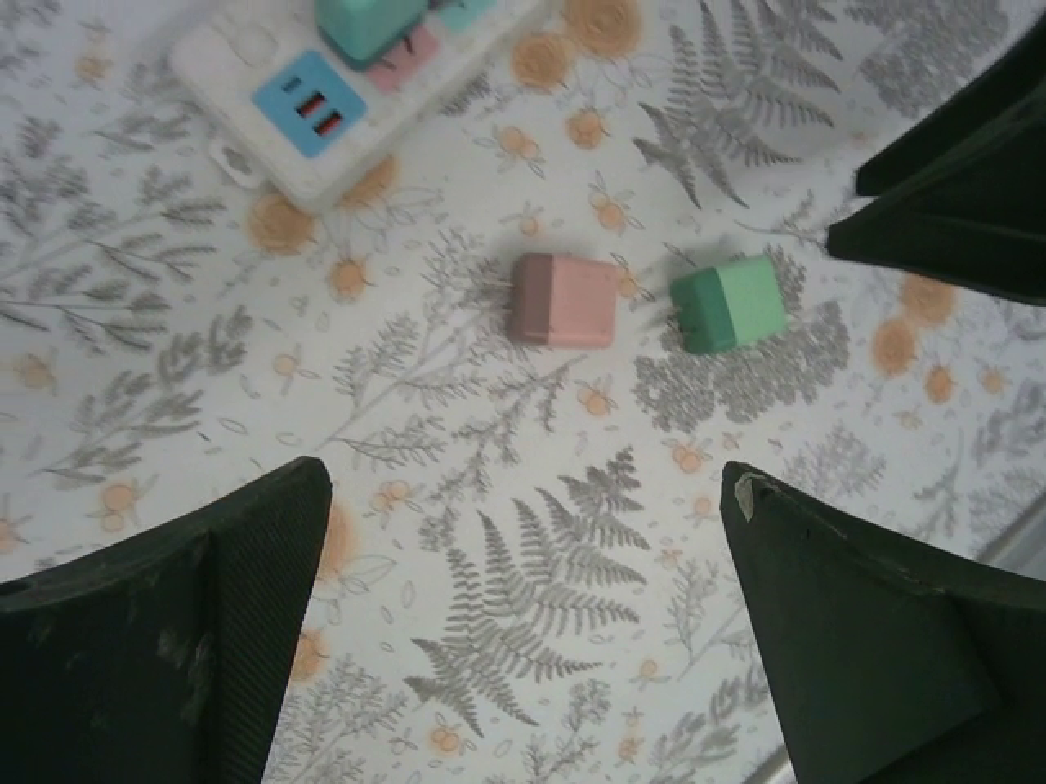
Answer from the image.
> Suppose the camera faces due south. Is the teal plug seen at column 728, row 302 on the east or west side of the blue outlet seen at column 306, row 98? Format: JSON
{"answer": "west"}
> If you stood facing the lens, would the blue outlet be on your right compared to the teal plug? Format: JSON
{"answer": "yes"}
